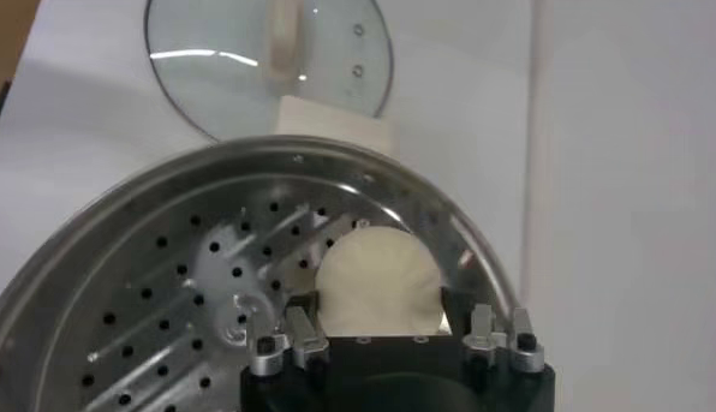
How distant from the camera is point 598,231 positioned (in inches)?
17.15

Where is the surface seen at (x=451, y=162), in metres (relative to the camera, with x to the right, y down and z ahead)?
(0.121, -0.056, 0.513)

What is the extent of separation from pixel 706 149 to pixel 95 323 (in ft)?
1.663

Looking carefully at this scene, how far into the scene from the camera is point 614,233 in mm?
418

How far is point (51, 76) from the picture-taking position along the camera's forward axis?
0.394 meters

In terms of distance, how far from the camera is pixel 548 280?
0.485 metres

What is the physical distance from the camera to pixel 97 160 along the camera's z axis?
39.2cm

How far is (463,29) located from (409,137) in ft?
0.632

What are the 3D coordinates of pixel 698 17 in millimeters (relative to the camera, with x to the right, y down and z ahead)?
(340, -188, 387)

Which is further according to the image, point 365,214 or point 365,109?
point 365,109

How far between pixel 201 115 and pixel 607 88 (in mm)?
471

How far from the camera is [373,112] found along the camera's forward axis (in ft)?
1.606

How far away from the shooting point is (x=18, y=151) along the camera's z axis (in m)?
0.374

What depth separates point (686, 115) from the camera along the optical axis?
0.376 metres

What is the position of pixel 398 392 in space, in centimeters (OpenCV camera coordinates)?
(1.3, 6.1, 12.9)

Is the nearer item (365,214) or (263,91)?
(365,214)

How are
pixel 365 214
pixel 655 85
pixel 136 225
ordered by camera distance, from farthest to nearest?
1. pixel 655 85
2. pixel 365 214
3. pixel 136 225

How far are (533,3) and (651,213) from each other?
0.397m

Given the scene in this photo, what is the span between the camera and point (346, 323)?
0.235m

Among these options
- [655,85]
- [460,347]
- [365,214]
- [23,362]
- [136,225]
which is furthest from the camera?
[655,85]

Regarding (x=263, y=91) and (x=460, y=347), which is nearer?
(x=460, y=347)

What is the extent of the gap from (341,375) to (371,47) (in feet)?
1.474

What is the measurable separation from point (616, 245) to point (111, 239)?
1.504ft
